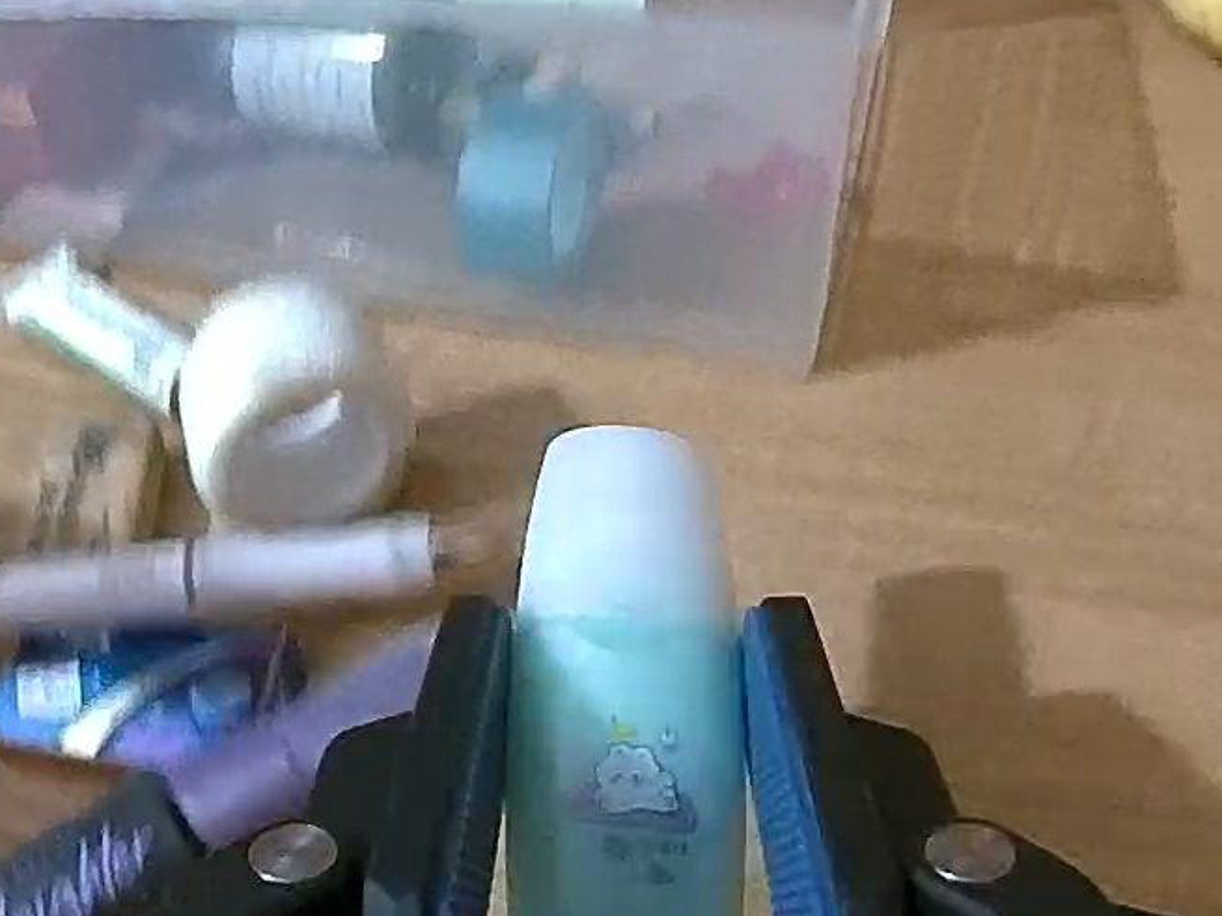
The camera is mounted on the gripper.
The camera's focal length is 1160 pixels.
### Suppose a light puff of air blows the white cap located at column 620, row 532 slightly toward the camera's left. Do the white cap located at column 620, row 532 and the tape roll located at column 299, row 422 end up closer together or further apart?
closer together

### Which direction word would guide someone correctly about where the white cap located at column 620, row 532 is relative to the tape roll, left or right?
right

